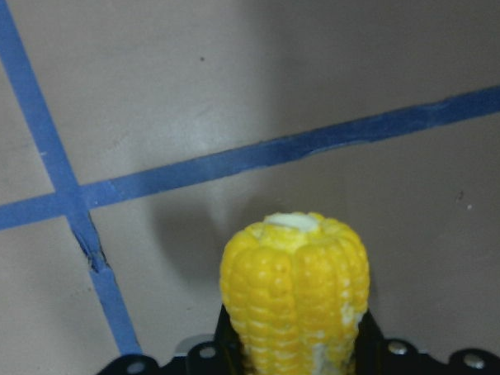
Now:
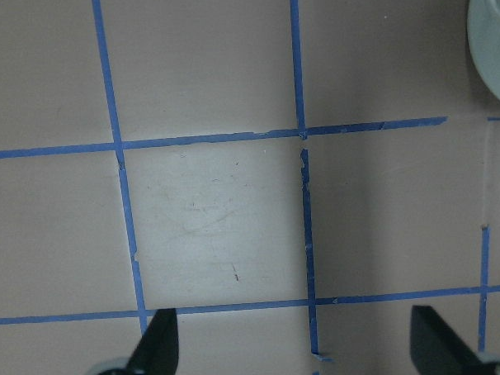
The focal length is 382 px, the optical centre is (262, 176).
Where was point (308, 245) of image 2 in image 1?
out of view
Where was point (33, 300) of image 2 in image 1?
out of view
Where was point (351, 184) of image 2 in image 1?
out of view
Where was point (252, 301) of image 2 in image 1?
out of view
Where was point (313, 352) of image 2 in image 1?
out of view
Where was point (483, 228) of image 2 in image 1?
out of view
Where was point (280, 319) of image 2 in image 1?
out of view
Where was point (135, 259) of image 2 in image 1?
out of view
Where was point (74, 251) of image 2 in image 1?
out of view
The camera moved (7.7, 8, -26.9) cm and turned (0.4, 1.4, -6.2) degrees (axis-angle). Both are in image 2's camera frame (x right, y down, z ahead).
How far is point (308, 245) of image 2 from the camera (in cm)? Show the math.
Same point in image 1: out of view, so can't triangulate
Depth by eye ≈ 51.9 cm
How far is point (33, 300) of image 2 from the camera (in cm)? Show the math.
Same point in image 1: out of view, so can't triangulate
Depth by eye ≈ 53.6 cm
